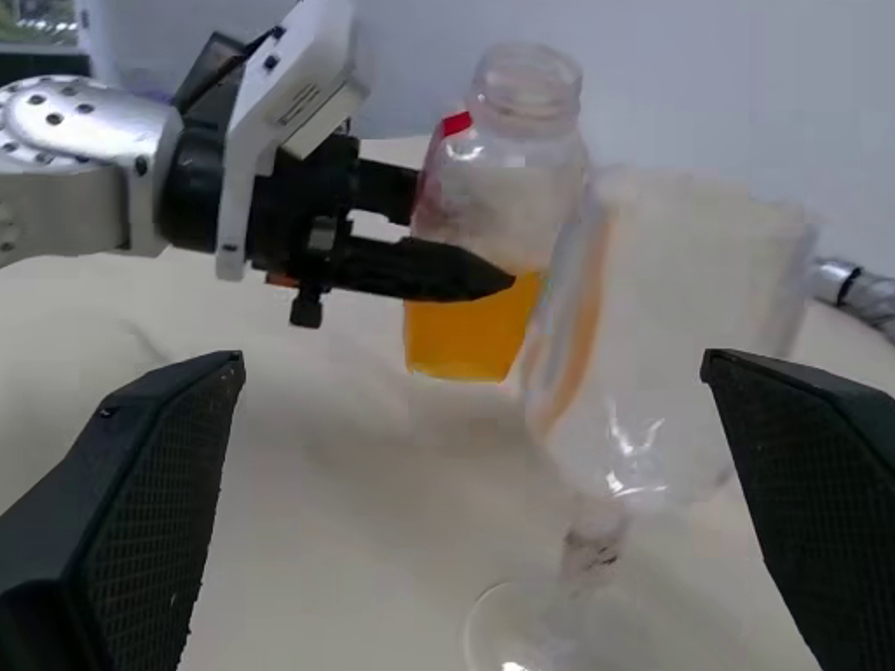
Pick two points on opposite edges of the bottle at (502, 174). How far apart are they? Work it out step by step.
Actual size ≈ 15.1 cm
Edge pixels: (428, 373), (549, 50)
Size in the image = √((549 - 428)² + (373 - 50)²) = 345 px
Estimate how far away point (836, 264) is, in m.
0.546
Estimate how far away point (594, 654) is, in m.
0.252
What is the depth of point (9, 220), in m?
0.241
